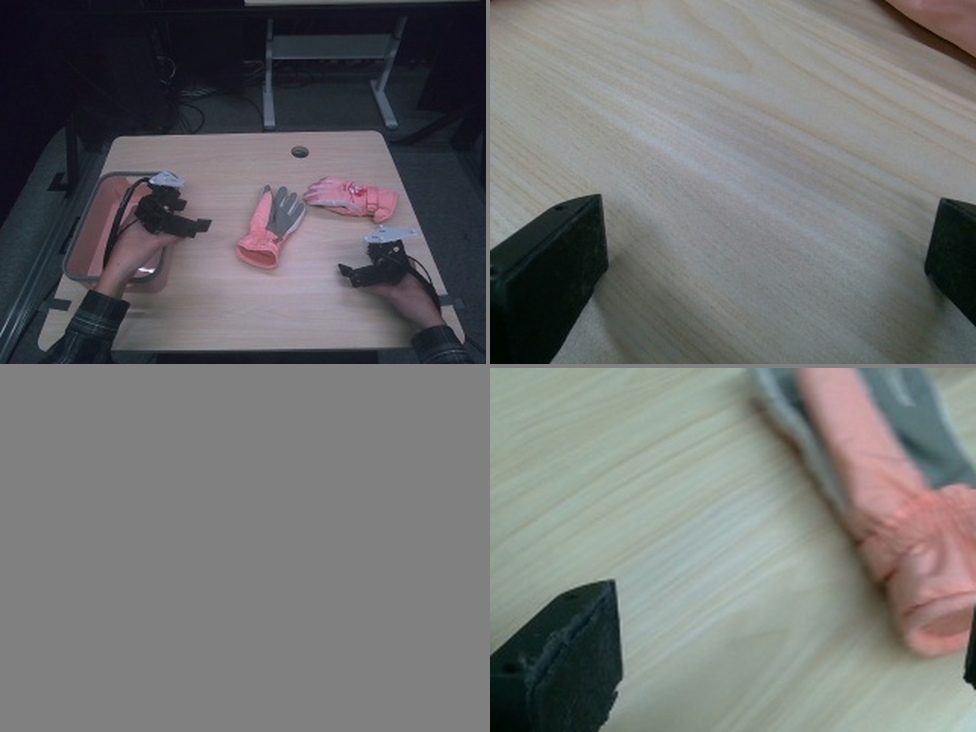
1. how about the thick ribbed cuff @ (963, 564), is it farther than 0.3 m from the camera
True or false?
False.
2. Which is closer to where the photo was taken from, the surface at (725, 471) or the surface at (779, 684)? Answer in a sentence.
I'd say the surface at (779, 684).
3. What's the depth to the surface at (495, 436)? Answer in a sentence.
It's about 0.270 m away.
4. The surface at (576, 486) is how far from the camera? Tell me briefly.
Roughly 0.258 m from the viewpoint.
5. Need depth of the surface at (868, 588) from the camera. Answer in a sentence.
Its depth is about 0.242 m.
